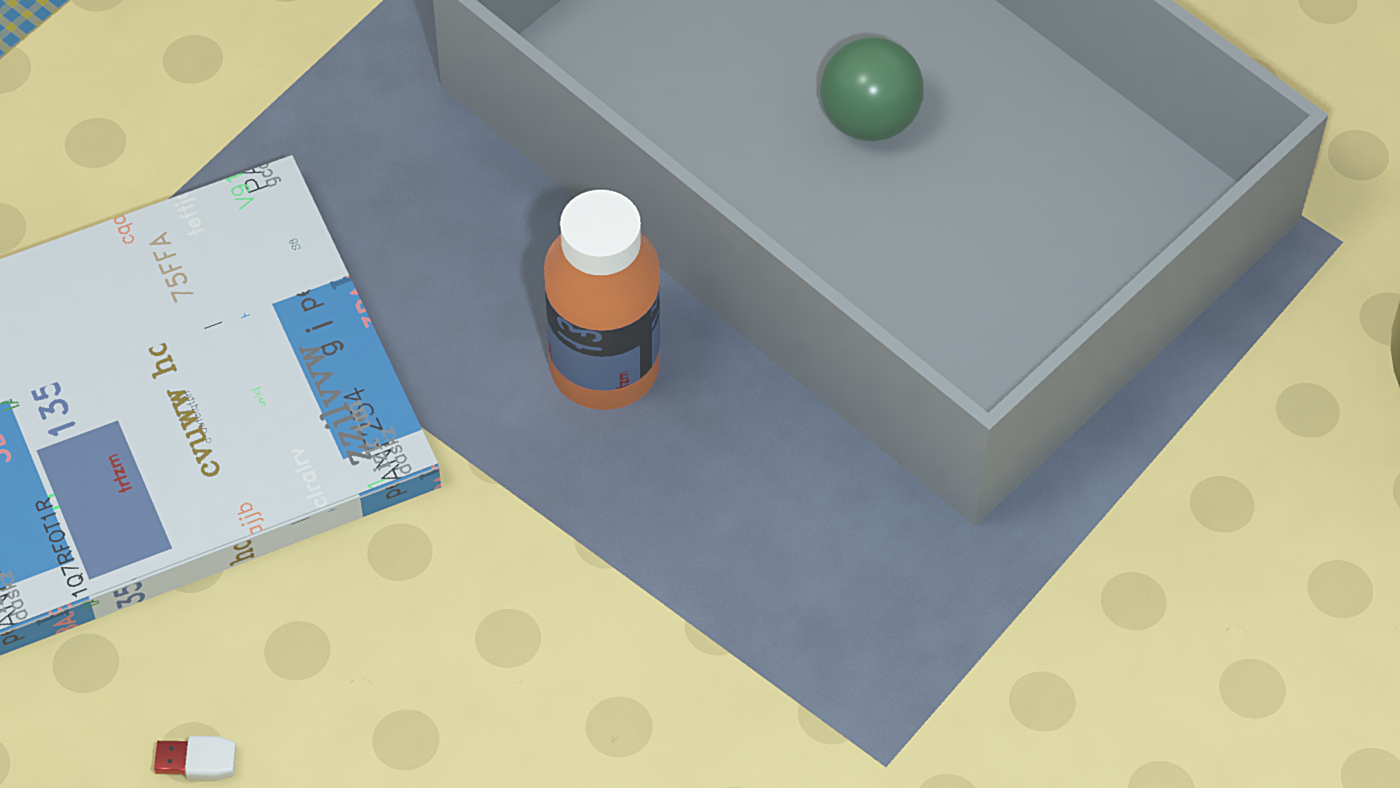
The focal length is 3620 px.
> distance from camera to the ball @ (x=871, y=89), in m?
1.47 m.
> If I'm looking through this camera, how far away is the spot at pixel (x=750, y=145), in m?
1.50 m.
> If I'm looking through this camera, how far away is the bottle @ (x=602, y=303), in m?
1.37 m.
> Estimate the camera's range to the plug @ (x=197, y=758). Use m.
1.35 m.
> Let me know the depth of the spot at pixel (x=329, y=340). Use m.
1.43 m.
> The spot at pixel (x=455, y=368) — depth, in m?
1.45 m.
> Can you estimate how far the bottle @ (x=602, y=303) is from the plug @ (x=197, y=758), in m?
0.23 m.
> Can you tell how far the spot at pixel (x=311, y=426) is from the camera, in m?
1.41 m.
